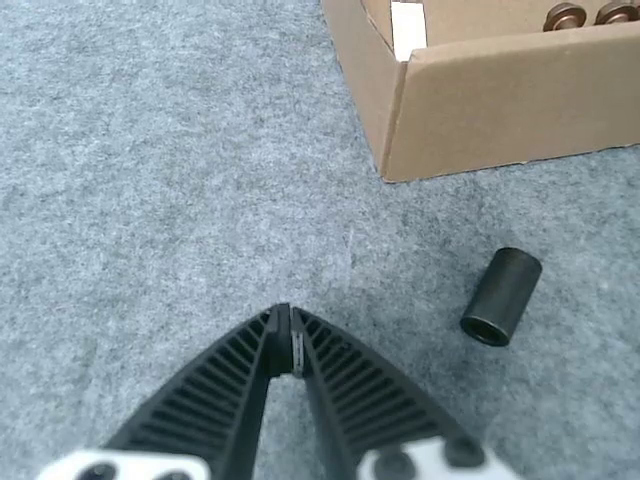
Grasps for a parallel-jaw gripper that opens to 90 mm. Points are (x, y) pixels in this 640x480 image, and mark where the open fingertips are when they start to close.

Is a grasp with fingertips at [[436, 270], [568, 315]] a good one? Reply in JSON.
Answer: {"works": true}

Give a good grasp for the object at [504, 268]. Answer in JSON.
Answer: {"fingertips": [[447, 273], [548, 327]]}

